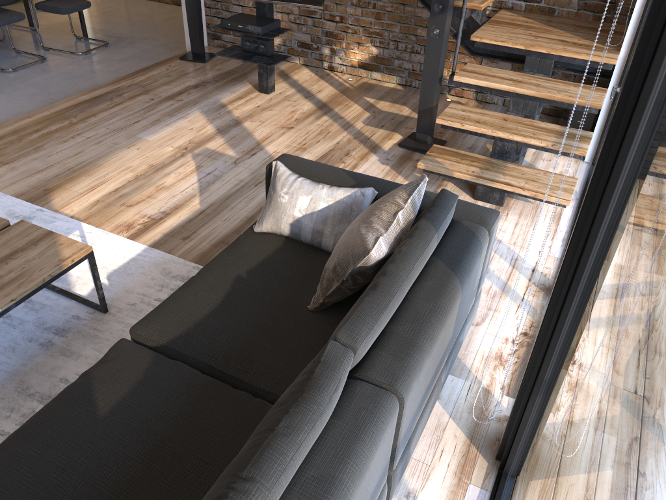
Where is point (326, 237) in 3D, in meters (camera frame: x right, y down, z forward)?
(-0.02, -0.08, 2.27)

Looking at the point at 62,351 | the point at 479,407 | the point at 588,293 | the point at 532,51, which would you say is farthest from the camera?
the point at 532,51

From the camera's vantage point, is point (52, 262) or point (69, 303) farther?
point (69, 303)

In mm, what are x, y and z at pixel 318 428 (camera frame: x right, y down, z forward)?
(-33, 383, 1306)

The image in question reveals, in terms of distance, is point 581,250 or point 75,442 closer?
point 581,250

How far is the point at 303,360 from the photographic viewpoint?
6.12 feet

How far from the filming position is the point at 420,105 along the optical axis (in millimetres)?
3867

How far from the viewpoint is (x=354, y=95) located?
4.78 metres

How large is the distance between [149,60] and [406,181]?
3602mm

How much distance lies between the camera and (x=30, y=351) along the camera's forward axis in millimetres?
2320

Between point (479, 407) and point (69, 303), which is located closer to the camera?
point (479, 407)

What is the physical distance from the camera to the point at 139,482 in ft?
4.84

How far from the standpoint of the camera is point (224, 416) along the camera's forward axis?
5.46 feet

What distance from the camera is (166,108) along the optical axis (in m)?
4.40

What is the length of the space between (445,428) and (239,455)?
3.48ft

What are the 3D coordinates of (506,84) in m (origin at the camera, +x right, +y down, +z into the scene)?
(1.05, -1.05, 3.49)

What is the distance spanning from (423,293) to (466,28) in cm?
294

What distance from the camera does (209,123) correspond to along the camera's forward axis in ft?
13.8

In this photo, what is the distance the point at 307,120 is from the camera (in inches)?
170

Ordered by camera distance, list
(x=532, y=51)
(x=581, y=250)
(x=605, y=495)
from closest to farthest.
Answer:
1. (x=605, y=495)
2. (x=581, y=250)
3. (x=532, y=51)

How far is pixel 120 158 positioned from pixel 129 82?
1420 millimetres

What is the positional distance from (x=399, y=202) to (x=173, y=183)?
191 cm

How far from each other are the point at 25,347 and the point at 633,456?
246 centimetres
